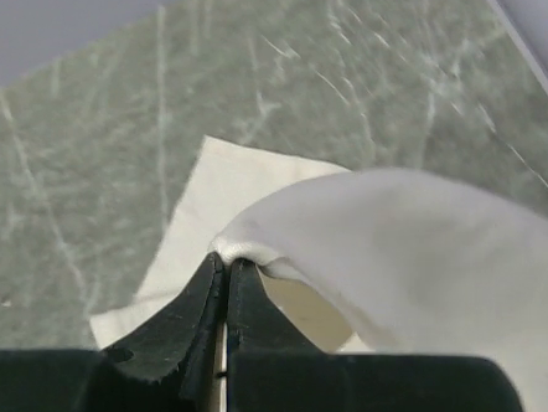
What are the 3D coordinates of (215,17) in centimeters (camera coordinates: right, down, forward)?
(-7.0, -22.3, 57.6)

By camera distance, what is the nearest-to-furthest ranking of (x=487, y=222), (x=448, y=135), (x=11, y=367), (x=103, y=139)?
(x=11, y=367), (x=487, y=222), (x=448, y=135), (x=103, y=139)

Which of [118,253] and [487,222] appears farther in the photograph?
[118,253]

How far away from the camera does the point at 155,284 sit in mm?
498

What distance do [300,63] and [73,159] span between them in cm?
28.5

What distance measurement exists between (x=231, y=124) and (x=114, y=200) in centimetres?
15.5

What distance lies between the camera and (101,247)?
1.716 ft

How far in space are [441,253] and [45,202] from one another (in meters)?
0.44

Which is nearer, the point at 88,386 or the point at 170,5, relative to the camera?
the point at 88,386

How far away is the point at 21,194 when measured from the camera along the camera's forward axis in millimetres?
565

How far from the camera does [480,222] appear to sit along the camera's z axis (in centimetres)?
37.1

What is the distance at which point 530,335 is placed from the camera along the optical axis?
39.6 cm

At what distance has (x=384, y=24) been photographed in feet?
1.73

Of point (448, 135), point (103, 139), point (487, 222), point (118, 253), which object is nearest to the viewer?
point (487, 222)

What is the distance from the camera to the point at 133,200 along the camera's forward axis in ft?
1.74

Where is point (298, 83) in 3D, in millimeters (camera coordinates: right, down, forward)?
(26, -132, 529)

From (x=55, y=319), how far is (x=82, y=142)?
0.675 feet

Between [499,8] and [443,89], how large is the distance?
0.350ft

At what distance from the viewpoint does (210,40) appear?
0.57 m

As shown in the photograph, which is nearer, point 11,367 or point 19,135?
point 11,367

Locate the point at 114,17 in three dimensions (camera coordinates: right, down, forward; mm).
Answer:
(-198, -233, 593)

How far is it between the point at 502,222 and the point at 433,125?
141 mm

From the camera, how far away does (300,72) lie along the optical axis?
0.53m
